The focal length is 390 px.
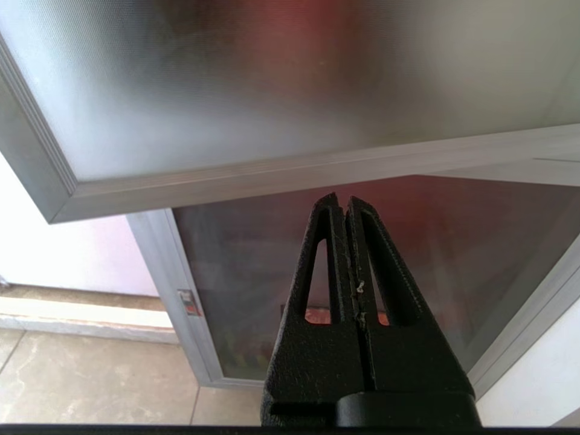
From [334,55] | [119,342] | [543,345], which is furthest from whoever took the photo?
[119,342]

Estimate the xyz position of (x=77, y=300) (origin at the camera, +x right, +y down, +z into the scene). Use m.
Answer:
(-0.626, 0.245, 1.183)

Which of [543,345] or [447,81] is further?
[543,345]

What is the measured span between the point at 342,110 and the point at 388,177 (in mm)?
105

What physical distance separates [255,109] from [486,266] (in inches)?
16.01

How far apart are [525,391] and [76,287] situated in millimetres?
1198

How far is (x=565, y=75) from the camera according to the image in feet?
1.122

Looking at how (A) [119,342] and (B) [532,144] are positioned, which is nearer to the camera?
(B) [532,144]

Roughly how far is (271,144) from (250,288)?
0.314 meters

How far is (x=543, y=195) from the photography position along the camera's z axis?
17.66 inches

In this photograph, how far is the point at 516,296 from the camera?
2.031ft

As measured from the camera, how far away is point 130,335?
126.8 cm

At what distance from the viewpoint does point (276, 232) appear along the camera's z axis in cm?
54.6

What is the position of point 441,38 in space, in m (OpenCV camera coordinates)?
(0.132, -0.156, 0.333)

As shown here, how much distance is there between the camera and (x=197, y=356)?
0.895 metres

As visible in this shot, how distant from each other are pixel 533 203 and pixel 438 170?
142 millimetres

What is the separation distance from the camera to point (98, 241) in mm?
1005

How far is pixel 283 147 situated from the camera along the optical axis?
1.409 ft

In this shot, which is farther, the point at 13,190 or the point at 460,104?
the point at 13,190

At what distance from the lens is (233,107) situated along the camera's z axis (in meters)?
0.402

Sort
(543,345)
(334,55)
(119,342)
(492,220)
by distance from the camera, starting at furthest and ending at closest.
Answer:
(119,342) → (543,345) → (492,220) → (334,55)

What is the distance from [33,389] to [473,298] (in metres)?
1.246

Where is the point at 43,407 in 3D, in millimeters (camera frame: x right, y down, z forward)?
(-703, 543, 1145)
